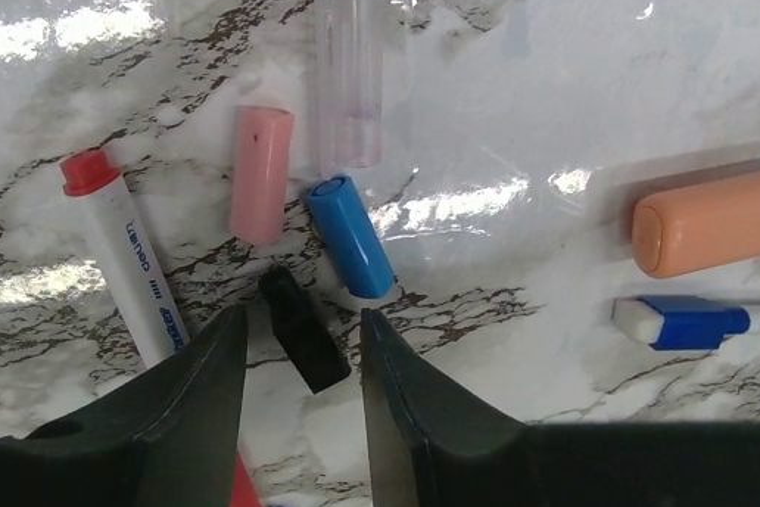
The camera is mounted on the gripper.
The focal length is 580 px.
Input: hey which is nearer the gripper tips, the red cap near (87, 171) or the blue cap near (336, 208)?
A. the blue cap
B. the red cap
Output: A
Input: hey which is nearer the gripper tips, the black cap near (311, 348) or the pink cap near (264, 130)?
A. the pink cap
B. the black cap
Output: B
